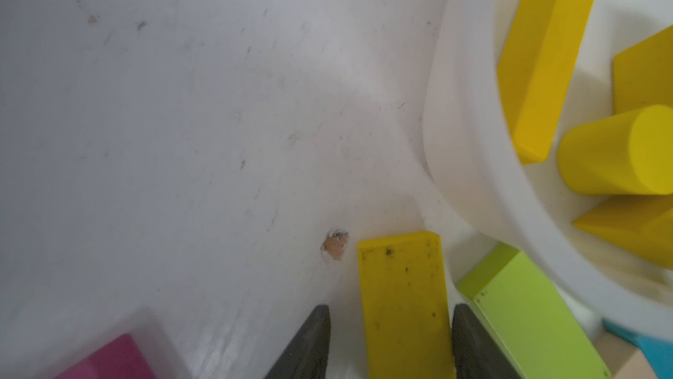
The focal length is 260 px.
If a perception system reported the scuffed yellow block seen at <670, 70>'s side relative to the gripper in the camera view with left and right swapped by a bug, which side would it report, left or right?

left

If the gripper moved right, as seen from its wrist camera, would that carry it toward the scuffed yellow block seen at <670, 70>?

yes

